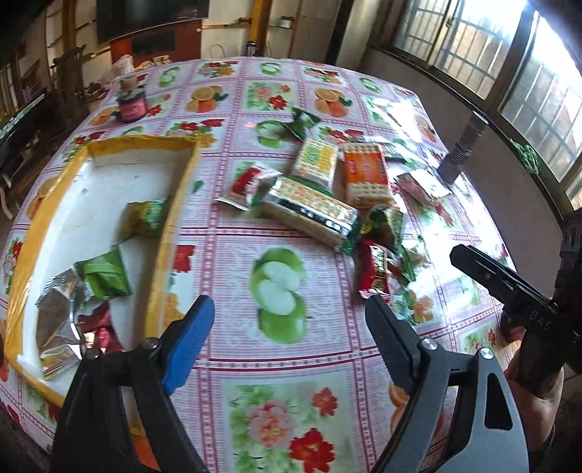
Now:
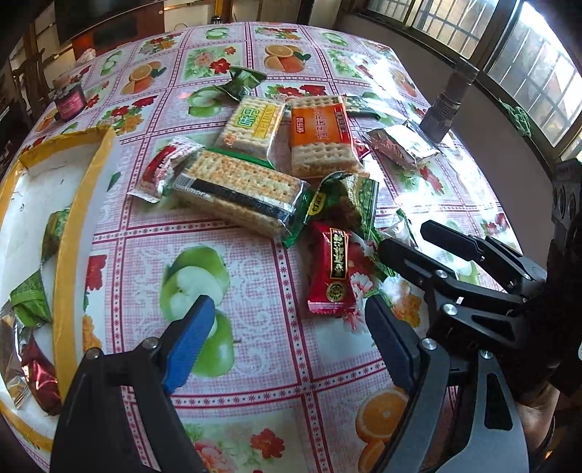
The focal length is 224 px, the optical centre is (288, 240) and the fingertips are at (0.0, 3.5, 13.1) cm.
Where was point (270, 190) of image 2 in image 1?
[335, 213]
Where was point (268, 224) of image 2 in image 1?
[334, 237]
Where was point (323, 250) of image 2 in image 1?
[370, 257]
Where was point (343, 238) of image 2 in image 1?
[383, 251]
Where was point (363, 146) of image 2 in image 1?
[394, 186]
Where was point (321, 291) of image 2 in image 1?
[368, 285]
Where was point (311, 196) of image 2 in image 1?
[361, 221]
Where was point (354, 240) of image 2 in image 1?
[388, 254]
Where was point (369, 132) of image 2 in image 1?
[398, 176]
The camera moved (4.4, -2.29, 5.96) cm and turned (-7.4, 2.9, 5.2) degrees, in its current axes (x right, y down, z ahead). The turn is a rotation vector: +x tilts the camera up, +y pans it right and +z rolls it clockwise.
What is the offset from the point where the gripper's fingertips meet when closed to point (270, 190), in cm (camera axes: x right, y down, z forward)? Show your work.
Same point in image 1: (335, 213)
Lens distortion: small
Corrected for the turn = (335, 213) rotated by (7.4, -2.9, -5.2) degrees = (320, 180)
Disparity in x = 320 - 270 = 50 px
Pixels from centre = 320 - 288 = 32 px
Depth = (focal length * move right - pixels from centre * move ahead) / disparity = (224 * 4.4 - 32 * 5.96) / 50 = (985.6 - 190.72) / 50 = 794.88 / 50 = 15.9 cm
Right of the camera = (x - centre x) * depth / focal length = (270 - 288) * 15.9 / 224 = -1.3 cm
Down from the camera = (y - centre y) * depth / focal length = (190 - 240) * 15.9 / 224 = -3.5 cm
From the fingertips = (right, down, depth) - fingertips = (-1.3, -3.5, 15.9) - (0.0, 3.5, 13.1) = (-1.3, -7.0, 2.8) cm
Between the fingers? no
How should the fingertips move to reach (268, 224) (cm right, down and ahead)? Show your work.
Same point in image 1: (334, 237)
Lens distortion: small
Corrected for the turn = (334, 237) rotated by (7.4, -2.9, -5.2) degrees = (321, 204)
Disparity in x = 321 - 268 = 53 px
Pixels from centre = 321 - 288 = 33 px
Depth = (focal length * move right - pixels from centre * move ahead) / disparity = (224 * 4.4 - 33 * 5.96) / 53 = (985.6 - 196.68) / 53 = 788.92 / 53 = 14.9 cm
Right of the camera = (x - centre x) * depth / focal length = (268 - 288) * 14.9 / 224 = -1.3 cm
Down from the camera = (y - centre y) * depth / focal length = (224 - 240) * 14.9 / 224 = -1.1 cm
From the fingertips = (right, down, depth) - fingertips = (-1.3, -1.1, 14.9) - (0.0, 3.5, 13.1) = (-1.3, -4.6, 1.8) cm
Between the fingers? no
